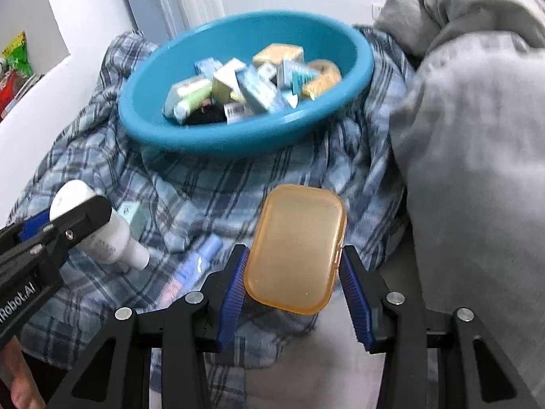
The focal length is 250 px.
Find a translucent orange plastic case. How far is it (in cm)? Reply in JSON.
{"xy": [295, 253], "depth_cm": 10.4}
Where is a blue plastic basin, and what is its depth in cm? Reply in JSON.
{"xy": [240, 36], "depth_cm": 39.0}
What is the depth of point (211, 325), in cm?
6.7
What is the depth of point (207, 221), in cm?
23.0
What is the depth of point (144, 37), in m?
0.63
